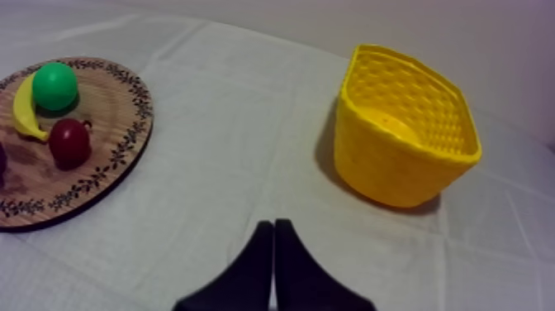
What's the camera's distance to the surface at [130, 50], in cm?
46 centimetres.
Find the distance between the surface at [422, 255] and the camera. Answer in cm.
33 centimetres.
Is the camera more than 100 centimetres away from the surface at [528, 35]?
No.
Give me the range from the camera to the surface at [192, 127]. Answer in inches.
15 inches.
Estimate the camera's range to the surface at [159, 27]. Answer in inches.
21 inches.
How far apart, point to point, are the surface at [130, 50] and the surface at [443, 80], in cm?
49 centimetres.
